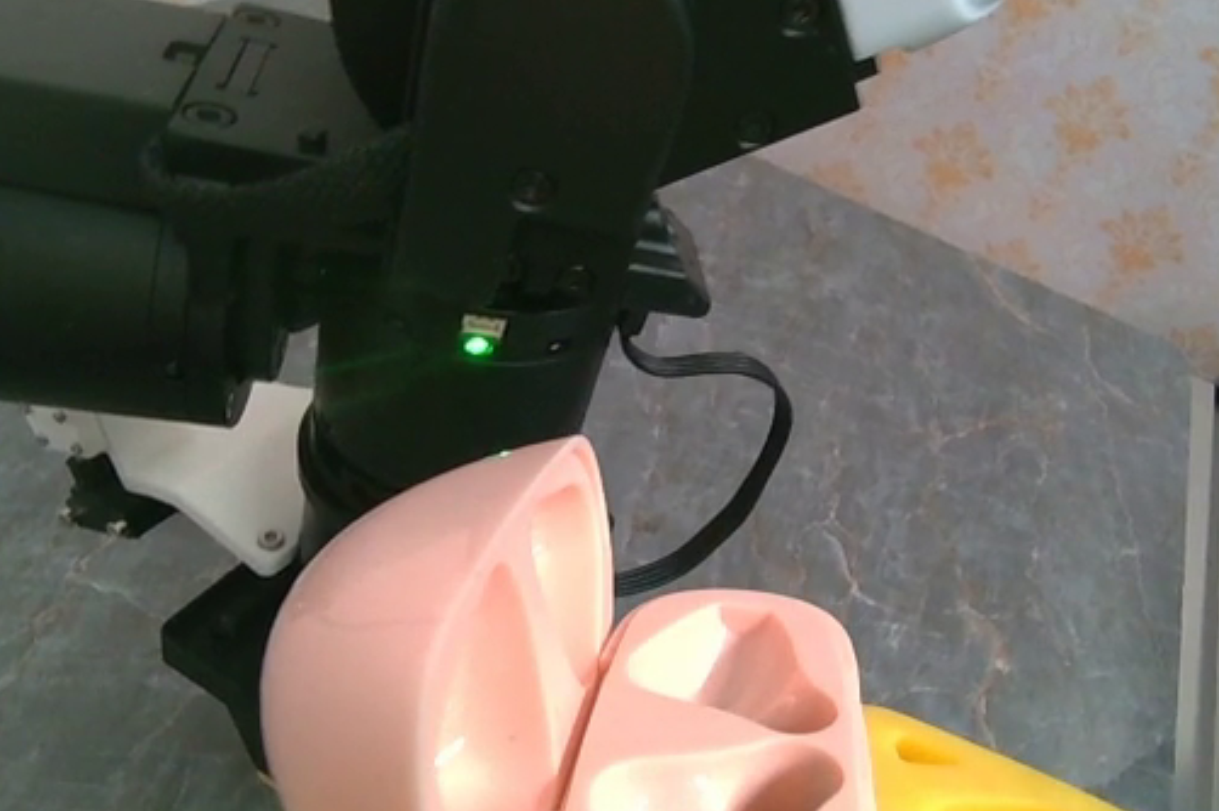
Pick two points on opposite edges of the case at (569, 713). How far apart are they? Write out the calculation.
Real size ~ 4.1 cm
Opposite edges: (263, 713), (860, 713)
Size in pixels = 860 - 263 = 597 px
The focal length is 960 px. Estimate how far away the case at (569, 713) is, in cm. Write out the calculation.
Distance from the camera = focal length * real size / size in pixels = 960 * 4.1 / 597 = 6.6 cm
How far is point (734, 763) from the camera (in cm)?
6.4
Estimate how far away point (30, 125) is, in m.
0.137
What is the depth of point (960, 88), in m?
0.656
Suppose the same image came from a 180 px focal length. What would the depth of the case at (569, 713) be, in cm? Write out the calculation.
Distance from the camera = focal length * real size / size in pixels = 180 * 4.1 / 597 = 1.2 cm
